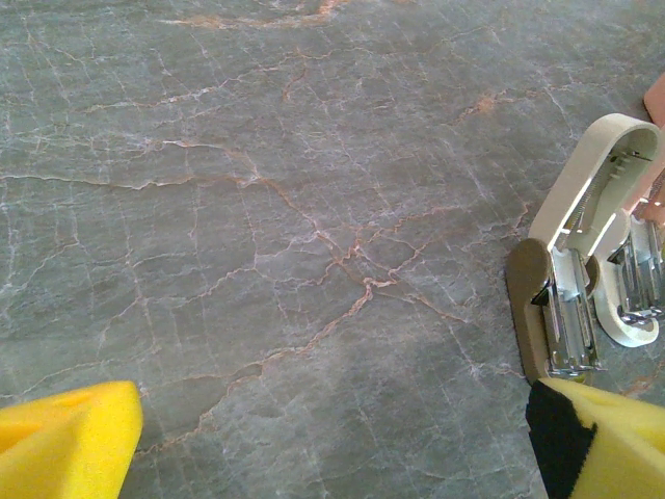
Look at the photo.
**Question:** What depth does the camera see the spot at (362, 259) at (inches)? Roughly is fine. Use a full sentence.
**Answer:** The spot at (362, 259) sits 7 in from the camera.

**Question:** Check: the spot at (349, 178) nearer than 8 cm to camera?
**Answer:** no

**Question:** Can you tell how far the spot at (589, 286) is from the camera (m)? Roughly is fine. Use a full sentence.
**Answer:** From where the picture was taken, the spot at (589, 286) is about 0.17 m away.

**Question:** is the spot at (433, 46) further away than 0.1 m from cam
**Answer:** yes

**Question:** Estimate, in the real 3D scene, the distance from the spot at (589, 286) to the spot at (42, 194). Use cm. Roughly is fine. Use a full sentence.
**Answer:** The actual distance between the spot at (589, 286) and the spot at (42, 194) is close to 22 cm.

